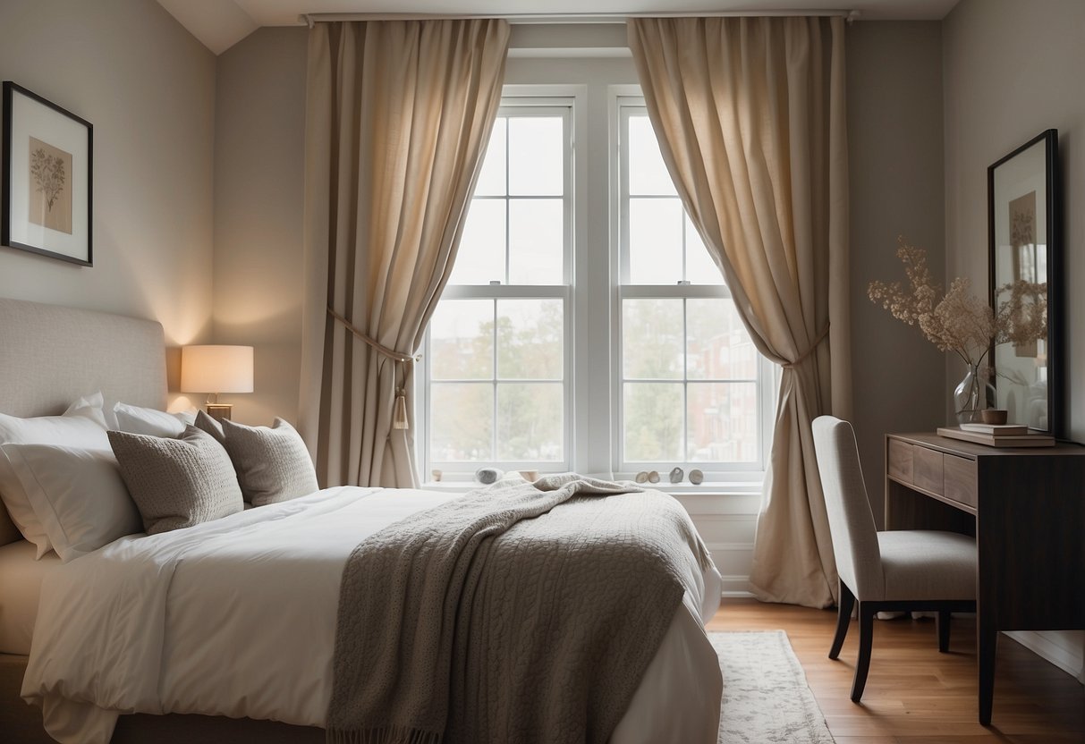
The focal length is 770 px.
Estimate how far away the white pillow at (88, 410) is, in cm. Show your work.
Edge pixels: (63, 413), (113, 428)
Physical size ≈ 18.7 cm
Size in pixels = √((113 - 63)² + (428 - 413)²) = 52 px
Distance from the camera = focal length · physical size / size in pixels = 770 · 18.7 / 52 = 276.9 cm
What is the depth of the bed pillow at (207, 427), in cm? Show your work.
Edge pixels: (193, 421), (226, 443)
Physical size ≈ 14.2 cm
Size in pixels = √((226 - 193)² + (443 - 421)²) = 40 px
Distance from the camera = focal length · physical size / size in pixels = 770 · 14.2 / 40 = 273.4 cm
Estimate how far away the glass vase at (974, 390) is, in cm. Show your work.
Edge pixels: (974, 367), (974, 423)
Physical size ≈ 21.8 cm
Size in pixels = 423 - 367 = 56 px
Distance from the camera = focal length · physical size / size in pixels = 770 · 21.8 / 56 = 299.8 cm
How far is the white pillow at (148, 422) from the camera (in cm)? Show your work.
Edge pixels: (113, 409), (193, 423)
Physical size ≈ 29.6 cm
Size in pixels = √((193 - 113)² + (423 - 409)²) = 81 px
Distance from the camera = focal length · physical size / size in pixels = 770 · 29.6 / 81 = 281.4 cm
